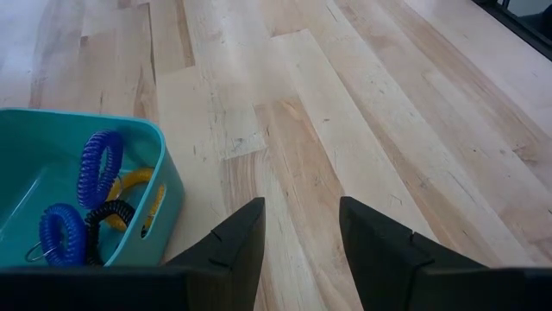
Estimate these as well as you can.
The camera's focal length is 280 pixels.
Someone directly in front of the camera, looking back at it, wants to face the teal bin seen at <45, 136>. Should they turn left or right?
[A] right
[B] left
[A]

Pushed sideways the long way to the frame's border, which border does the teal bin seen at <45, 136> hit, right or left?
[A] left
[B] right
[B]

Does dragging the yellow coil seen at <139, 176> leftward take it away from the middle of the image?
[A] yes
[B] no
[A]

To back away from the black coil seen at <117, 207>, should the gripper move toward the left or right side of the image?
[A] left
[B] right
[B]

